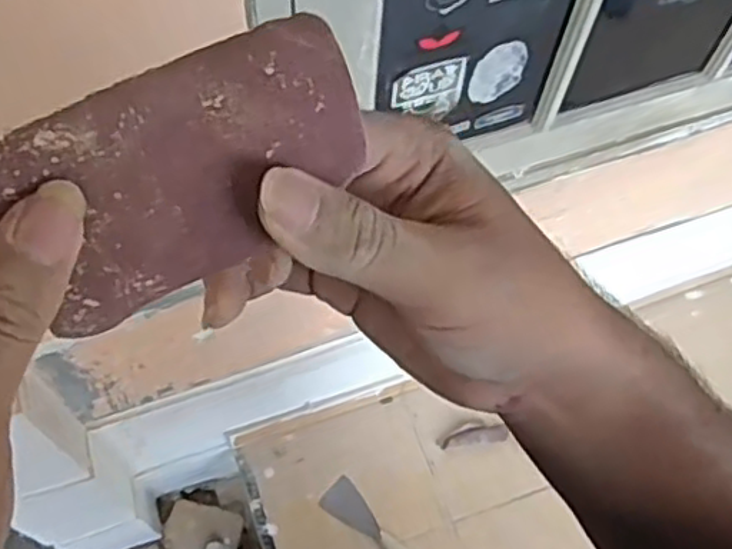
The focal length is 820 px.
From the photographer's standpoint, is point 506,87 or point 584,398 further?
point 506,87

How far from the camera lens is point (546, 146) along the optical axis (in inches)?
38.73

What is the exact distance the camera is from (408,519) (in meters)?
1.56

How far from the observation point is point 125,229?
20.7 centimetres

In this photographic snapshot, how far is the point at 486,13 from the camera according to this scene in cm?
75.1

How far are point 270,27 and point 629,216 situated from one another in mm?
1192

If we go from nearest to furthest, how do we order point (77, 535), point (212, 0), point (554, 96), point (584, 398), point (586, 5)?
1. point (584, 398)
2. point (212, 0)
3. point (586, 5)
4. point (554, 96)
5. point (77, 535)

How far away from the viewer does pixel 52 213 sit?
0.635ft

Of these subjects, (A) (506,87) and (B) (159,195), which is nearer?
(B) (159,195)

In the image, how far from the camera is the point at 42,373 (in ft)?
3.30

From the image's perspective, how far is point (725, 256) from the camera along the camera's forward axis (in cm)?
179.0

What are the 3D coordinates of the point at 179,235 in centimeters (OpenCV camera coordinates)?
(-4.9, -1.0, 21.3)

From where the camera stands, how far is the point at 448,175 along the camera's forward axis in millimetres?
253

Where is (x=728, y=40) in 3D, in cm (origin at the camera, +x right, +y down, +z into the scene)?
(41.8, -27.0, 95.3)

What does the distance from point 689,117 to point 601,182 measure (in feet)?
0.74

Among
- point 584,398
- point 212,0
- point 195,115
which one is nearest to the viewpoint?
point 195,115

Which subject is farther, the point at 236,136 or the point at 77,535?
the point at 77,535

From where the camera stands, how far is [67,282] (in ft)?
0.67

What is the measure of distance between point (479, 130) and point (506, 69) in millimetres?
96

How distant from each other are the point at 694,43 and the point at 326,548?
1064mm

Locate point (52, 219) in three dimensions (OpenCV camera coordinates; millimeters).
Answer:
(-76, -13, 194)

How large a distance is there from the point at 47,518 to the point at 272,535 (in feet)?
1.37

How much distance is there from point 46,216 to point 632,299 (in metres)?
1.74
